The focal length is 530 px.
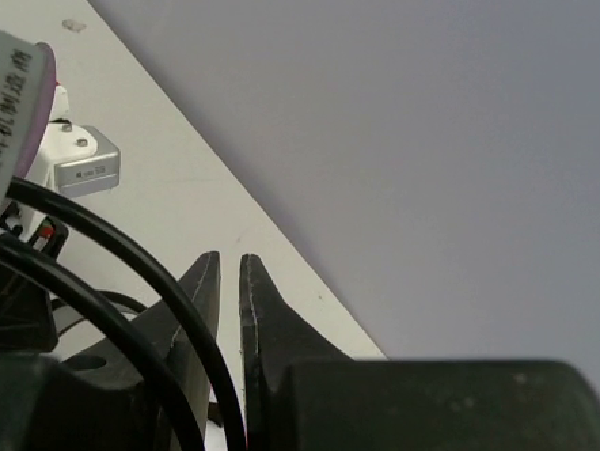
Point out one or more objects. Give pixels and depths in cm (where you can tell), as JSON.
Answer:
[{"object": "grey wall", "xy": [428, 79], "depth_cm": 53.5}, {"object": "thin black cable", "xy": [126, 302]}]

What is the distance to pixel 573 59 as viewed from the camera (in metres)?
0.458

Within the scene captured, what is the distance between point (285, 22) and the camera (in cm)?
59.5

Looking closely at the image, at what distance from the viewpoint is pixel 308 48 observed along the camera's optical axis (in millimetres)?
594

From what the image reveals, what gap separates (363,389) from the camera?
3.6cm

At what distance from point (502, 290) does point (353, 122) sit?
243mm

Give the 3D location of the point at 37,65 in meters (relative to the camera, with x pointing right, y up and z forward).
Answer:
(-0.030, 0.018, 0.058)

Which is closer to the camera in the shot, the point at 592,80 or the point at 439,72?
the point at 592,80

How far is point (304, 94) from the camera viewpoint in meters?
0.626

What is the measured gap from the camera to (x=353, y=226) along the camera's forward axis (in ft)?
2.209

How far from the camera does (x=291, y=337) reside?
90 millimetres

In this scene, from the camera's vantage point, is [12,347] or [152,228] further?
[152,228]

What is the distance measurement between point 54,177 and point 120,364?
0.239 metres

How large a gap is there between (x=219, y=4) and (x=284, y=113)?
15.4 centimetres

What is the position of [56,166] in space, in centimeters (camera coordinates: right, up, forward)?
(-13.3, 3.2, 27.8)

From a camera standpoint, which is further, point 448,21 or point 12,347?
point 448,21

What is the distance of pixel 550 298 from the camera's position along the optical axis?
56.8 centimetres

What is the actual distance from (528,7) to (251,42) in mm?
308
